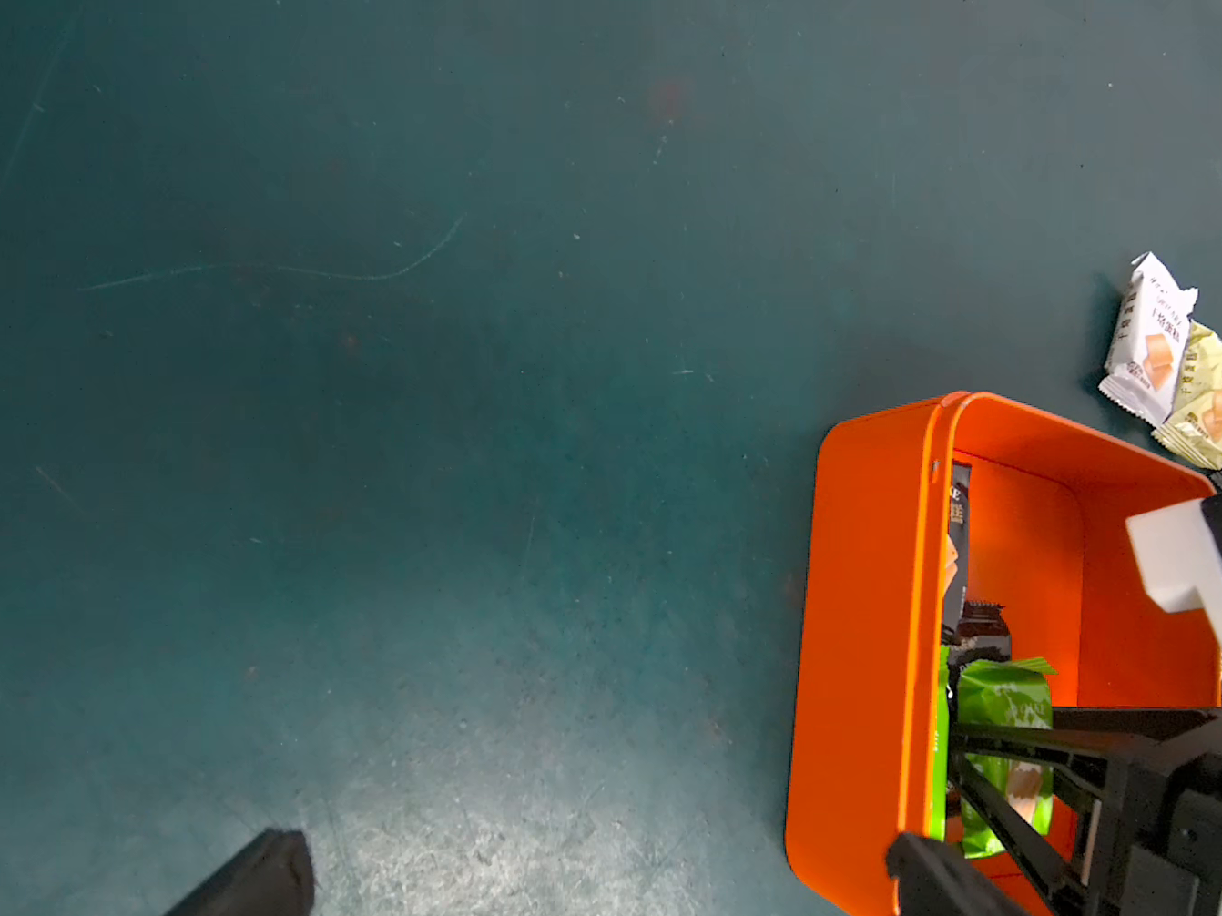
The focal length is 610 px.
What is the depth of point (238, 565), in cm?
17.0
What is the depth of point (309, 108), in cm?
18.2
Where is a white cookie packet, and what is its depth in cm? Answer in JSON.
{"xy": [1152, 329], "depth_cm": 33.2}
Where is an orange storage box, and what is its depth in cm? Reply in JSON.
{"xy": [1055, 492], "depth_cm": 30.9}
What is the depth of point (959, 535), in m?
0.253
